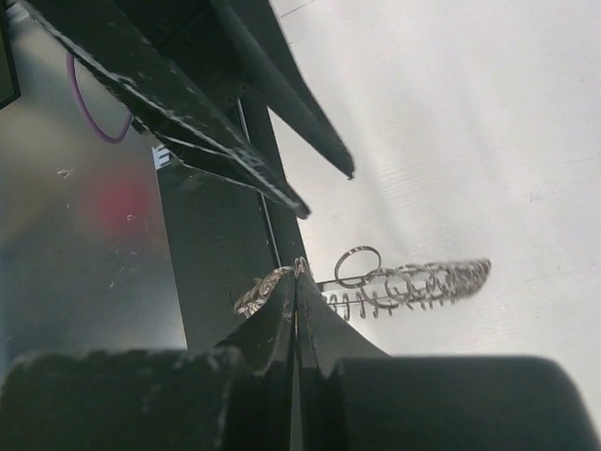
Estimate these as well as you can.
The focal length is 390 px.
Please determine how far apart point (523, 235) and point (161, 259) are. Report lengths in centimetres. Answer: 39.7
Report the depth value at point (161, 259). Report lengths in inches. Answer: 18.9
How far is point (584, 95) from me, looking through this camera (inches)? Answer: 14.3
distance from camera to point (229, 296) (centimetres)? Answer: 44.1
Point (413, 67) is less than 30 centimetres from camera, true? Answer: no
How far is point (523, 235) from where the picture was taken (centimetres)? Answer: 36.0
